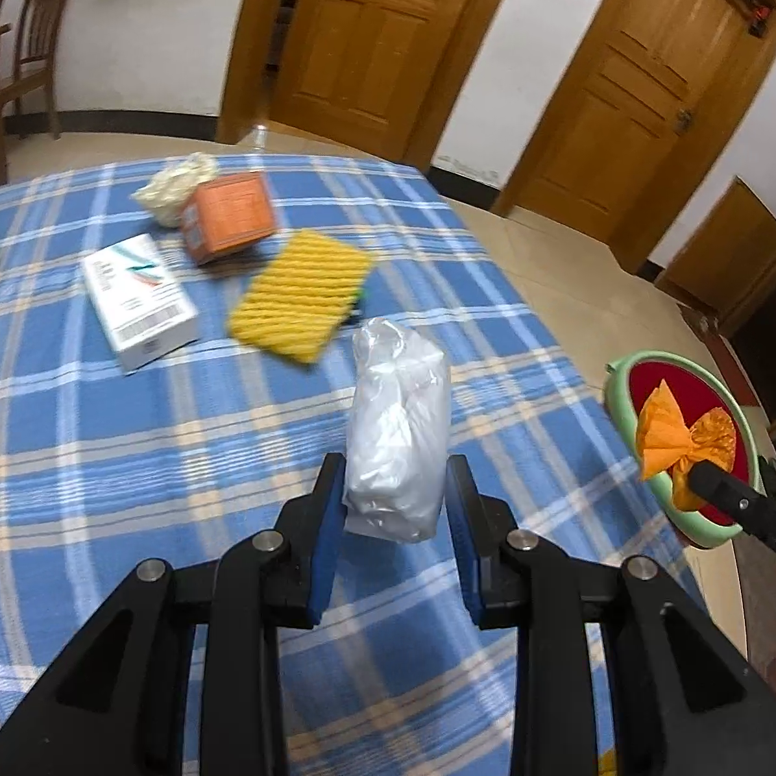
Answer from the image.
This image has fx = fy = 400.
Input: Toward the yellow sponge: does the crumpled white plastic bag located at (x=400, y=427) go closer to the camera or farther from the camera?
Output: farther
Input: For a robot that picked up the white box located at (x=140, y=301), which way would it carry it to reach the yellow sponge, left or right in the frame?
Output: right
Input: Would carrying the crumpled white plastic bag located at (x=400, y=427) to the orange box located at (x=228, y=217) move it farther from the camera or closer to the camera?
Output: farther
